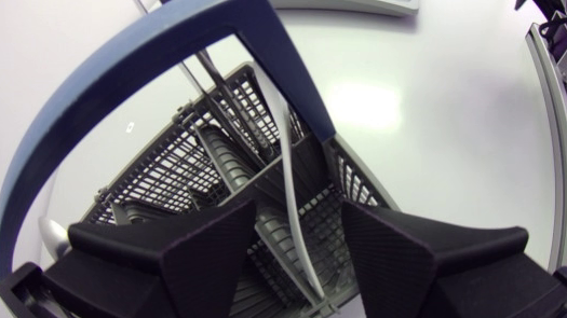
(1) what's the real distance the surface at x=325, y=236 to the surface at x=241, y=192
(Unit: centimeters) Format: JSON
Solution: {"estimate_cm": 10.5}
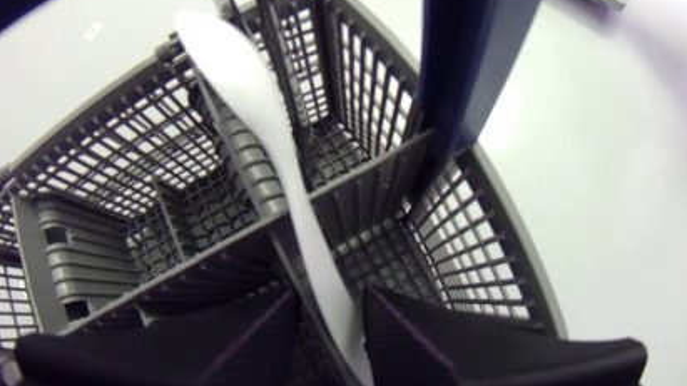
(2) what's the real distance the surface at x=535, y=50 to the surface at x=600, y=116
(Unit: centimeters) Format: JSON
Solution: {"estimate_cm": 6.9}
